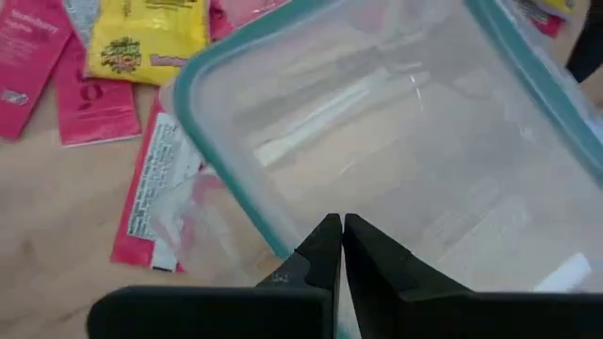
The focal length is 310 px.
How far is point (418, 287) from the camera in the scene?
0.057 metres

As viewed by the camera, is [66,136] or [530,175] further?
[530,175]

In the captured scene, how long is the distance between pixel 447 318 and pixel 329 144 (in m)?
0.186

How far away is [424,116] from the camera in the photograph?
0.235 meters

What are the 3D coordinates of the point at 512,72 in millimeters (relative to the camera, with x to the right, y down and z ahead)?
(175, -84, 253)

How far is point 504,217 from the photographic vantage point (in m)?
0.235

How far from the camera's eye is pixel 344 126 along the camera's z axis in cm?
22.2

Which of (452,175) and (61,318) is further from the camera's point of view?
(452,175)

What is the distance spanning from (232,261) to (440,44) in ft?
0.757

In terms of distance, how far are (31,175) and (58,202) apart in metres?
0.024

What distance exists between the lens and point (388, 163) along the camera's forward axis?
225mm

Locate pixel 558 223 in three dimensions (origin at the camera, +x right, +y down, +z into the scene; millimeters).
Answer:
(205, 41, 243)

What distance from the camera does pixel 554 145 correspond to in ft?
0.828

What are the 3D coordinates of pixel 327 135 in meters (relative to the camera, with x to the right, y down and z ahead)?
(0.017, -0.027, 0.219)

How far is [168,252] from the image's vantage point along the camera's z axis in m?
0.196

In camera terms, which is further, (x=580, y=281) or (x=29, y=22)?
(x=580, y=281)

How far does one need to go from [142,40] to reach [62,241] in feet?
0.446

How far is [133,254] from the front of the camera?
192mm

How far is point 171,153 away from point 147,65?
0.058 metres

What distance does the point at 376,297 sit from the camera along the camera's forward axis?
6.4cm

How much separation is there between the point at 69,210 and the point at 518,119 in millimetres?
337
